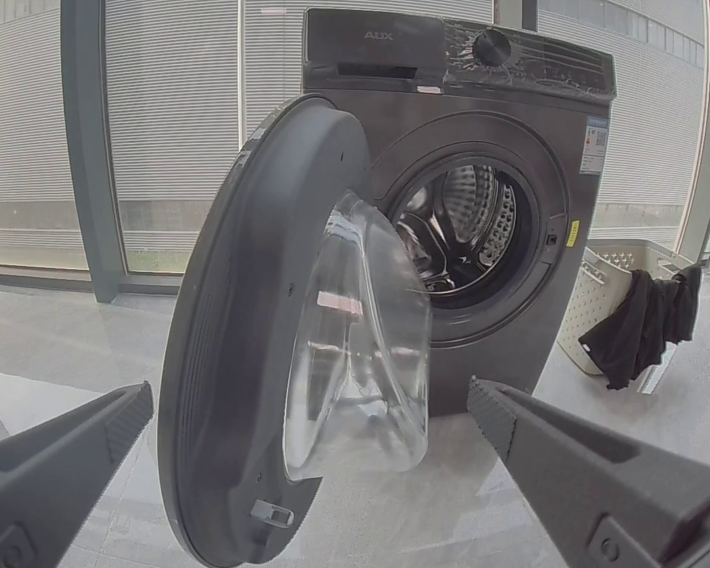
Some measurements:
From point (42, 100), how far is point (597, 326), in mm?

Roughly 1942 mm.

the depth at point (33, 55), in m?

Roughly 0.699 m.

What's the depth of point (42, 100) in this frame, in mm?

Approximately 791 mm.

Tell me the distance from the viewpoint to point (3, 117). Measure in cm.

77.6 cm or so.

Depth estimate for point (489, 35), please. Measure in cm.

Somewhere near 42.1 cm.

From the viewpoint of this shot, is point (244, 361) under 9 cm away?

No

